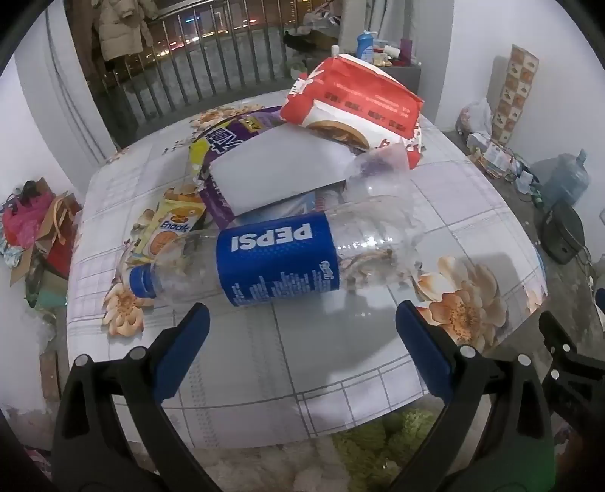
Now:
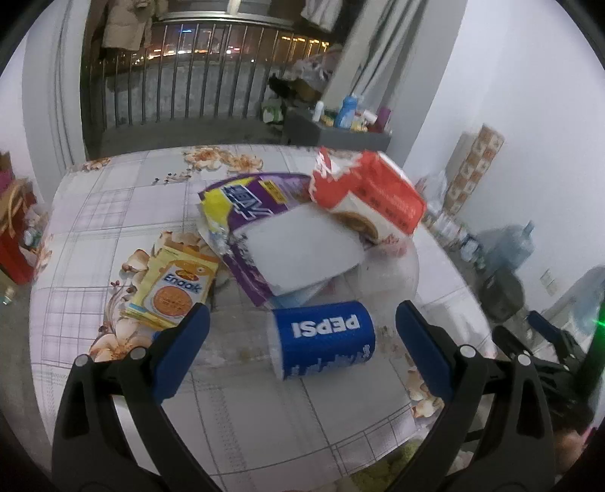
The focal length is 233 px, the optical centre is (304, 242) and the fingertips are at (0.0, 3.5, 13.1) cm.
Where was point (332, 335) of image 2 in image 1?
[274, 247]
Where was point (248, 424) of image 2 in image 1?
[213, 359]
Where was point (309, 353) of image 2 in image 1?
[247, 269]
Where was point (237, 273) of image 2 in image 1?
[208, 204]
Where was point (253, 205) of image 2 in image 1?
[228, 140]
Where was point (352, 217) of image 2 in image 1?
[328, 126]
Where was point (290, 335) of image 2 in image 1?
[227, 249]
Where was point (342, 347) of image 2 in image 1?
[288, 262]
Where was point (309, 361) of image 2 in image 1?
[250, 279]
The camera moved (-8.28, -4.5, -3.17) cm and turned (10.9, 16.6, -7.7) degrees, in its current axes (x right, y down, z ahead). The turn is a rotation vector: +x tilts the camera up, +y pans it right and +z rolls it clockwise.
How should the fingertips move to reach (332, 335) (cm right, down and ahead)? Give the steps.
In image 1: (274, 247)
Lens distortion: small
Without the rotation = (274, 247) rotated by (-10.9, -16.6, 7.7) degrees = (195, 285)
Parallax in x = 195 - 332 = -137 px
Pixels from centre = 195 - 304 = -109 px
Depth = (focal length * move right - pixels from centre * move ahead) / parallax = (233 * (-8.28) - (-109) * (-3.17)) / (-137) = (-1929.24 - 345.53) / (-137) = -2274.77 / (-137) = 16.6 cm
Right of the camera: about 2.2 cm
Down from the camera: about 7.1 cm
From the fingertips = (right, down, depth) - fingertips = (2.2, 7.1, 16.6) - (0.0, 3.5, 13.1) = (2.2, 3.6, 3.5) cm
Would closing now pinch that exact spot? no
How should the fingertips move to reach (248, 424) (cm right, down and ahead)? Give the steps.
In image 1: (213, 359)
Lens distortion: large, but it has little effect on this depth
Without the rotation = (213, 359) rotated by (-10.9, -16.6, 7.7) degrees = (75, 431)
Parallax in x = 75 - 248 = -173 px
Pixels from centre = 75 - 304 = -229 px
Depth = (focal length * move right - pixels from centre * move ahead) / parallax = (233 * (-8.28) - (-229) * (-3.17)) / (-173) = (-1929.24 - 725.93) / (-173) = -2655.17 / (-173) = 15.3 cm
Right of the camera: about -4.9 cm
Down from the camera: about 16.0 cm
From the fingertips = (right, down, depth) - fingertips = (-4.9, 16.0, 15.3) - (0.0, 3.5, 13.1) = (-4.9, 12.5, 2.2) cm
Would closing now pinch that exact spot? no
